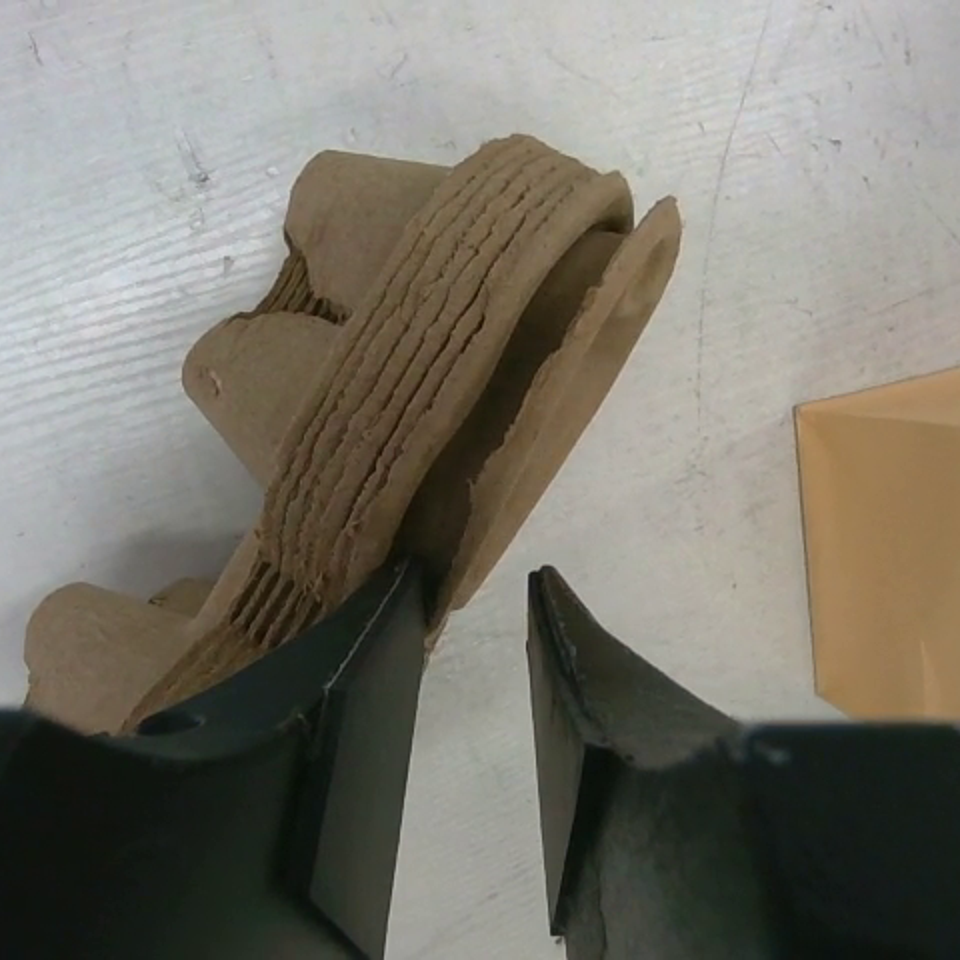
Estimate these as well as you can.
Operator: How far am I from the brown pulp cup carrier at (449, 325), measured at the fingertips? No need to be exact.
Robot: Roughly 5 cm
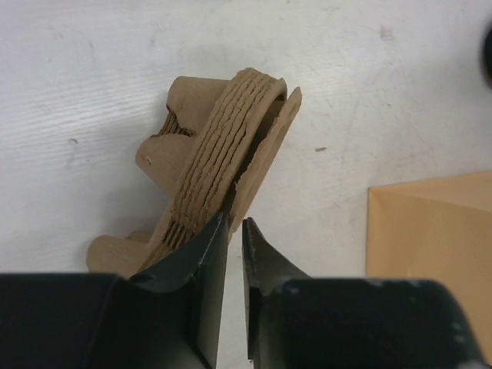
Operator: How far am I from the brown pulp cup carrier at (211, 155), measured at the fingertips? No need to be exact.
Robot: Roughly 4 cm
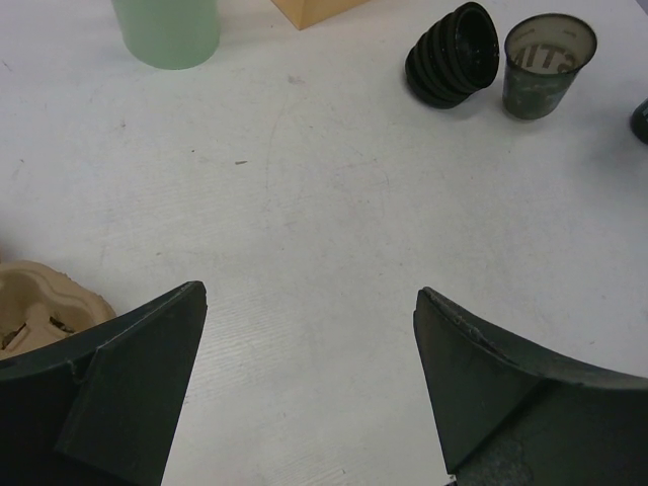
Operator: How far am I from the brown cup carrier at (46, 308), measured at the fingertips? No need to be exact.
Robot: Roughly 26 cm
